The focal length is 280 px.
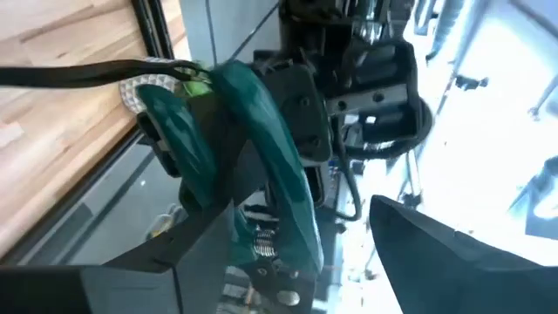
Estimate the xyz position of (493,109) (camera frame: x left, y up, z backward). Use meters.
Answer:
(-2.853, 0.652, -3.663)

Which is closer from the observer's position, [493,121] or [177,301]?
[177,301]

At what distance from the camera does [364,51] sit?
0.154 metres

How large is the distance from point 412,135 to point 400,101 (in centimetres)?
2.1

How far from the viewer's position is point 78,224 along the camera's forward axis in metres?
0.747

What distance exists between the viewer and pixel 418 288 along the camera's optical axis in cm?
7.6

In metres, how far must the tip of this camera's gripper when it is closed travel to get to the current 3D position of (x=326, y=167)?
0.099

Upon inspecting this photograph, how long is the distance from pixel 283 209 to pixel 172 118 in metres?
0.055

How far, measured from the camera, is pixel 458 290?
0.062 meters

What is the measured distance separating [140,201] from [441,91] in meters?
4.704

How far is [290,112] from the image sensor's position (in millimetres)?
155

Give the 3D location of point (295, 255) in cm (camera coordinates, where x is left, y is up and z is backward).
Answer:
(-0.8, -4.2, -12.5)

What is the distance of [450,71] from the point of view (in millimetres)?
4463

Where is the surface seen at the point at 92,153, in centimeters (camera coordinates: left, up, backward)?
(36.5, 1.0, -55.5)

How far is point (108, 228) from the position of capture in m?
1.828

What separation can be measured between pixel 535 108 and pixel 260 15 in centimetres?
365.7

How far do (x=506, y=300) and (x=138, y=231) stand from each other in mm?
2422

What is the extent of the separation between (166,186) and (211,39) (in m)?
1.553

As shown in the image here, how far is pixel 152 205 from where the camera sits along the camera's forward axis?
7.457ft

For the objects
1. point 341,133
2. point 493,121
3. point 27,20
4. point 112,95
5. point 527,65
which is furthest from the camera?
point 493,121

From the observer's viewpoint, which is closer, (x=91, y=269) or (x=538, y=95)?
(x=91, y=269)

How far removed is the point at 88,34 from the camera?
50.0cm

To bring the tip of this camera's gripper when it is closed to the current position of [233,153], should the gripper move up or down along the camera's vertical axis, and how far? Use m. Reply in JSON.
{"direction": "up", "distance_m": 0.021}

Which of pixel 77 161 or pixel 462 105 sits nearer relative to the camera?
pixel 77 161

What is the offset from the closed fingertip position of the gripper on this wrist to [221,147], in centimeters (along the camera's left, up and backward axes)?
(3.5, 2.4, -1.7)

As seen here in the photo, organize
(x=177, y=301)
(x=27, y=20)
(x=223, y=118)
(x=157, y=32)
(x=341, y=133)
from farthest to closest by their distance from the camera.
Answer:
(x=157, y=32) → (x=27, y=20) → (x=341, y=133) → (x=223, y=118) → (x=177, y=301)

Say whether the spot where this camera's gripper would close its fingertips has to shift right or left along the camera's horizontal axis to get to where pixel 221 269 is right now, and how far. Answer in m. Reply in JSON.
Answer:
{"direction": "left", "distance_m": 0.028}
